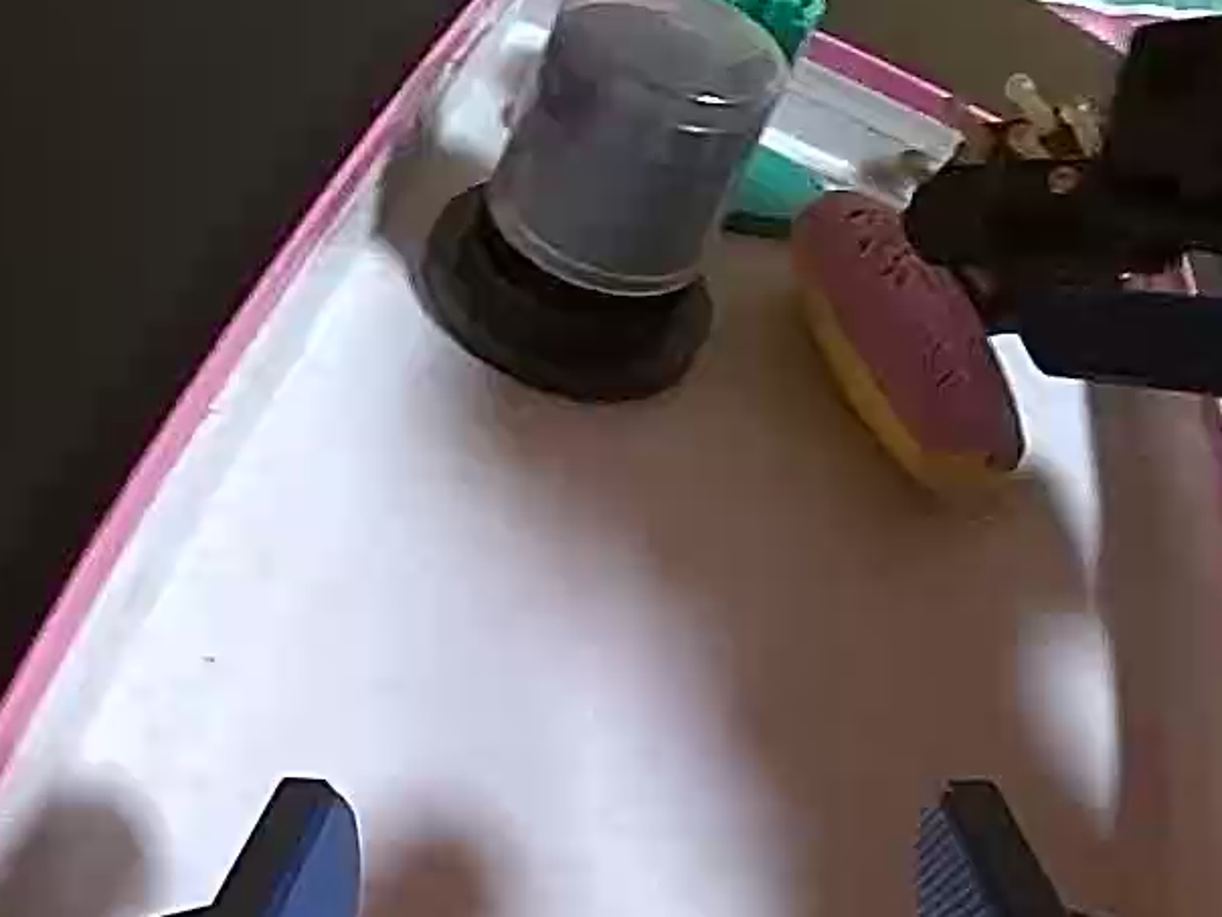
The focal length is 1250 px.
[INFO] pink-rimmed box visible: YES.
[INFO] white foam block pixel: White foam block not found.
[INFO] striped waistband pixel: Not in view.
